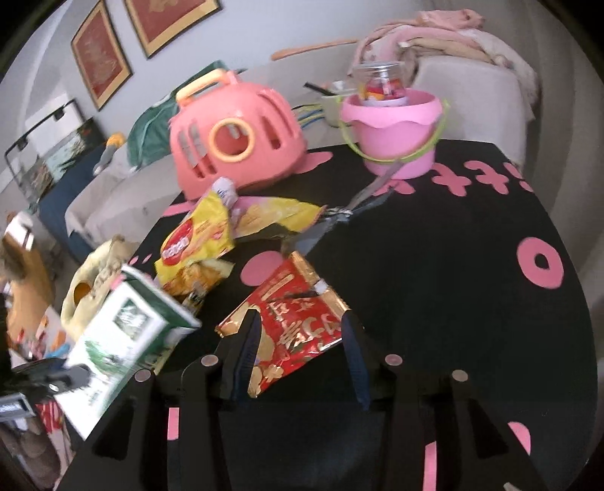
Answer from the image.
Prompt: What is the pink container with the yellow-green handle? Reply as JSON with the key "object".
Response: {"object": "bucket"}

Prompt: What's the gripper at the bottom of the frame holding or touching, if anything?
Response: The gripper's jaws are open around a red and gold packet, but don't appear to be gripping it.

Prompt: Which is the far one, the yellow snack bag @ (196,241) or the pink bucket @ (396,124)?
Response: the yellow snack bag

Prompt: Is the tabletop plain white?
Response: No, it's black with pink shapes on it.

